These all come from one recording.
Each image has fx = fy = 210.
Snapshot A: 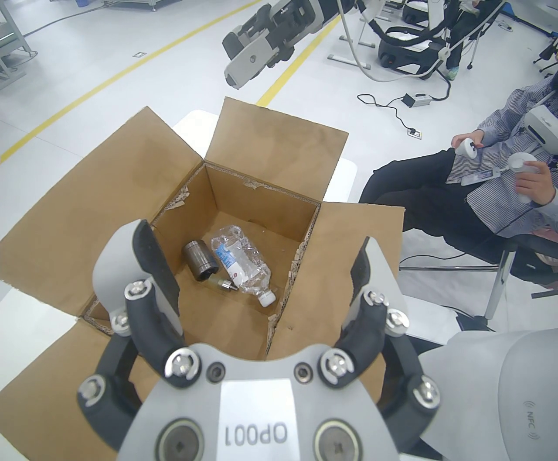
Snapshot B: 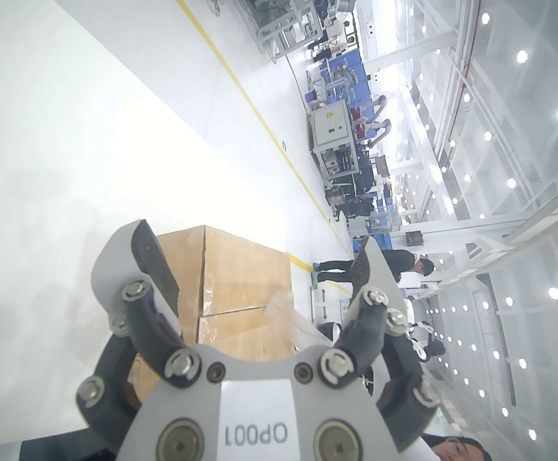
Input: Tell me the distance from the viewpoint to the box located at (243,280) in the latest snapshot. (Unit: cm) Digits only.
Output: 34.8
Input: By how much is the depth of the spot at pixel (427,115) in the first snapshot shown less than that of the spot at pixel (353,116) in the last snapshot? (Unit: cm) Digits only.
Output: 284.0
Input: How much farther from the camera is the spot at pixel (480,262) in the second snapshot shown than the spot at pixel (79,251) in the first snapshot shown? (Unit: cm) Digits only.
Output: 512.5
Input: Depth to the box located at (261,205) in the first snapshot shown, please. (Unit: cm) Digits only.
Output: 42.3
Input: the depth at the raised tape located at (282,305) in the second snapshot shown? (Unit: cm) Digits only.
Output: 45.5
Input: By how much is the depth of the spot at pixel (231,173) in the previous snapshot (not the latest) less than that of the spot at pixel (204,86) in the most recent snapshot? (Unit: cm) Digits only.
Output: 125.8
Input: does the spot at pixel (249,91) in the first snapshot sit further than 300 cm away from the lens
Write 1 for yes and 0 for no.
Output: 0
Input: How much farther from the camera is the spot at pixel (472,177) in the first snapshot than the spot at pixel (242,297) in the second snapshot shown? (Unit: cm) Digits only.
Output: 34.6
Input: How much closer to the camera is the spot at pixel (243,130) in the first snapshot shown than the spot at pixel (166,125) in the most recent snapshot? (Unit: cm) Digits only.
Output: 9.4
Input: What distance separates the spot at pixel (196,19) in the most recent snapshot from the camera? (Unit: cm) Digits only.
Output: 164.7
